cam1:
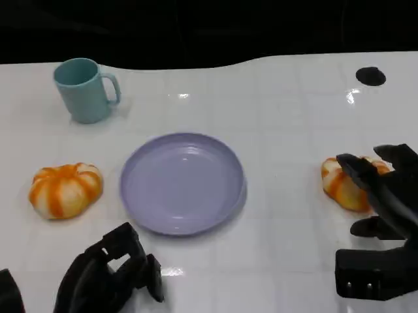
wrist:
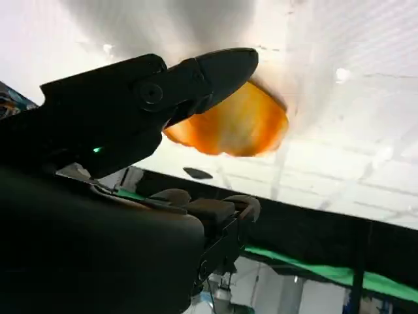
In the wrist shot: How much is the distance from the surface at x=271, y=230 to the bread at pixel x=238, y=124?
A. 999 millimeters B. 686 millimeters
B

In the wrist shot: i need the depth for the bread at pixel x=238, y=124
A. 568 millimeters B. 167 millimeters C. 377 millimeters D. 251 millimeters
B

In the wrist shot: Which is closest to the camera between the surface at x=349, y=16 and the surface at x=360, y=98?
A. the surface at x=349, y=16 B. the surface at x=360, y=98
A

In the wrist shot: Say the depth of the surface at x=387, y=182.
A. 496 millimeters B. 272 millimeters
B

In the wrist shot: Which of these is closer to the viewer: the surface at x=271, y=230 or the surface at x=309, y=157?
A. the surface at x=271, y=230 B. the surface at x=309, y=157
B

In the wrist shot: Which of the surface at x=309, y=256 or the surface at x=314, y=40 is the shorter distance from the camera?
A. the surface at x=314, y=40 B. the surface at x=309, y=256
A

